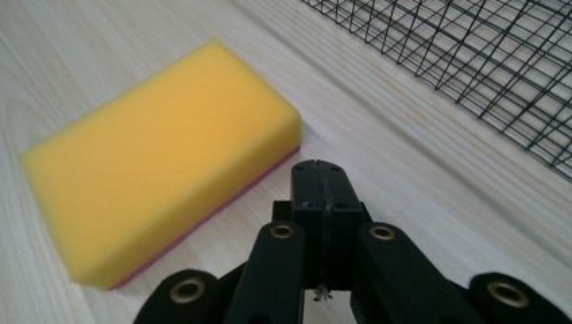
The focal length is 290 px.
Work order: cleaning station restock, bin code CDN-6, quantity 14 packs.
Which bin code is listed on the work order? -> CDN-6
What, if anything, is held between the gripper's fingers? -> Nothing
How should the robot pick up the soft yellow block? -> Open the jaws and squeeze it gently across its narrower side, since it looks soft and easy to compress.
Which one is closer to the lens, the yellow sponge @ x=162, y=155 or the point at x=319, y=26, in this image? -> Going with the yellow sponge @ x=162, y=155.
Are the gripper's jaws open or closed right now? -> Closed
